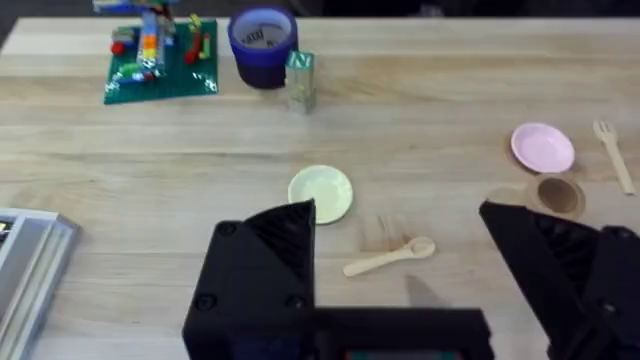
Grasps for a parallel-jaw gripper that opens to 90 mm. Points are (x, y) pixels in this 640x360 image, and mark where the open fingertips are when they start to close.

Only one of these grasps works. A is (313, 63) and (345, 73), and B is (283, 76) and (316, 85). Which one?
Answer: B

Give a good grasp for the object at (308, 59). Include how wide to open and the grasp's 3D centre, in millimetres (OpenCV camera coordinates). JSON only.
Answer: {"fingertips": [[279, 78], [321, 76]], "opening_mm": 55, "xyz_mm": [-22, -138, 473]}

